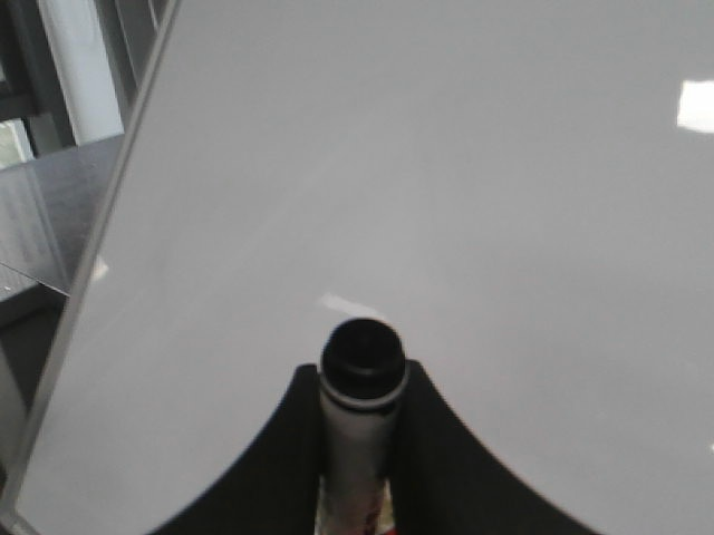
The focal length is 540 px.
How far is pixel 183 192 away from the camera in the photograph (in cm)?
49.0

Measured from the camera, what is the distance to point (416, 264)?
1.209 feet

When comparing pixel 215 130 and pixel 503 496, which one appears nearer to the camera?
pixel 503 496

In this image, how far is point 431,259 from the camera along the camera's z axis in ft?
1.193

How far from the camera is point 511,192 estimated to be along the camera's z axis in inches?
13.36

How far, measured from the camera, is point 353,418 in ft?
0.296

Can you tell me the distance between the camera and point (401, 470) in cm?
9.6

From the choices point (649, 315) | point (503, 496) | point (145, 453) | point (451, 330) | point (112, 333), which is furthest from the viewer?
point (112, 333)

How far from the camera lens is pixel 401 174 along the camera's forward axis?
381 millimetres

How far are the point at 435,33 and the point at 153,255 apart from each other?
0.308 metres

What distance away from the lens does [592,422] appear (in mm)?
303

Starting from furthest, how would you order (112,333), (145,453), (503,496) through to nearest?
(112,333) → (145,453) → (503,496)

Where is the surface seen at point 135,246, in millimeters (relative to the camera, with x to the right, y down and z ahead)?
(-210, -8, 510)

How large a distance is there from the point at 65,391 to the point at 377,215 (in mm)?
361

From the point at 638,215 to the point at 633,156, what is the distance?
33 millimetres

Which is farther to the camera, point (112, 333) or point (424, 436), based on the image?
point (112, 333)

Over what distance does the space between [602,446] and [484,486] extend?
0.872 feet

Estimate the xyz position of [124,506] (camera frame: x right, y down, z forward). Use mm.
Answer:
(-200, 211, 465)

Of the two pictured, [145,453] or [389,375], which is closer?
[389,375]

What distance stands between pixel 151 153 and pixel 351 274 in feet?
0.833

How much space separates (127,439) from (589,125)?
1.433 ft

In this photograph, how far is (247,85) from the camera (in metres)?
0.468

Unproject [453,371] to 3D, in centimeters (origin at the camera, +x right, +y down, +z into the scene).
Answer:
(5.8, 7.3, 34.7)
